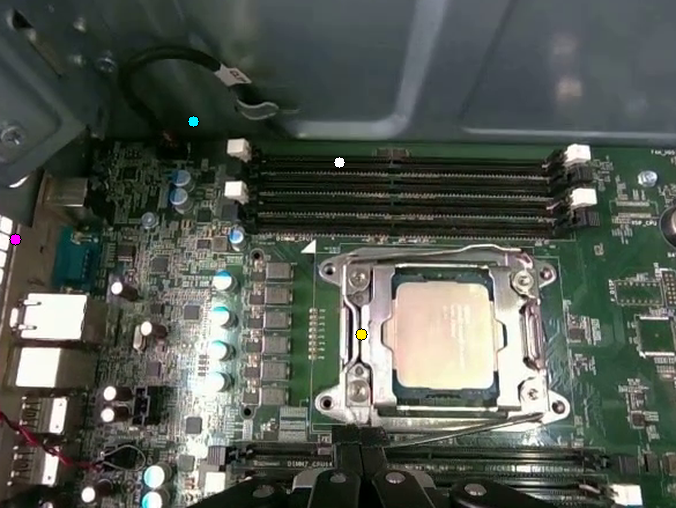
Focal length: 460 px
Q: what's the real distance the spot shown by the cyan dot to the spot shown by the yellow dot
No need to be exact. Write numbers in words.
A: Five inches.
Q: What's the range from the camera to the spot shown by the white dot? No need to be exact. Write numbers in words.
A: Eight inches.
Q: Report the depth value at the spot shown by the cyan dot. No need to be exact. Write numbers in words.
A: Eight inches.
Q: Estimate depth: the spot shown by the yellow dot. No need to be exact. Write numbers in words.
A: Seven inches.
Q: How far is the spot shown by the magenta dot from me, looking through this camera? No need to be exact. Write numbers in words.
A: Seven inches.
